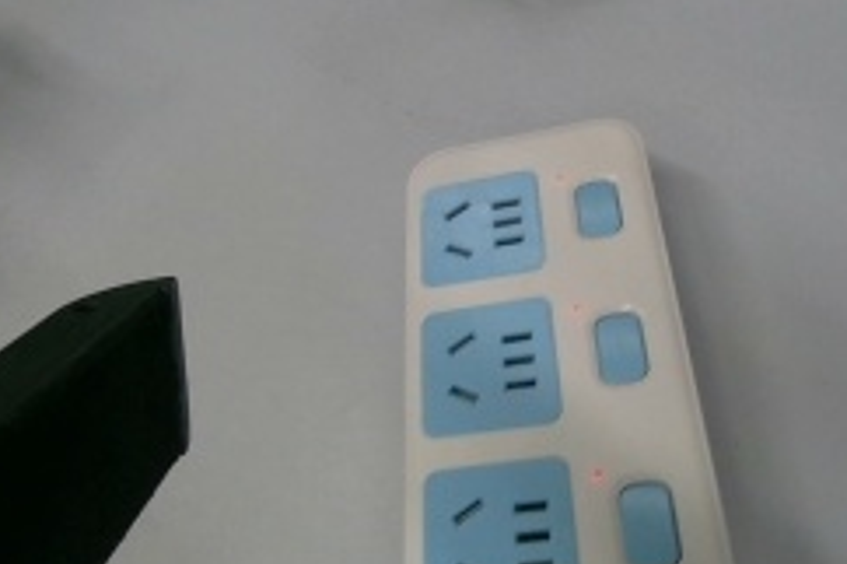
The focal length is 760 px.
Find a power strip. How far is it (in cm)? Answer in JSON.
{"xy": [568, 541], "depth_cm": 16.2}
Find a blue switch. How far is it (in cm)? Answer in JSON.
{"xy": [617, 327], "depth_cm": 18.5}
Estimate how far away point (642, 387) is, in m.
0.176
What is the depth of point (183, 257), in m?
0.278
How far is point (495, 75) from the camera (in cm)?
28.3
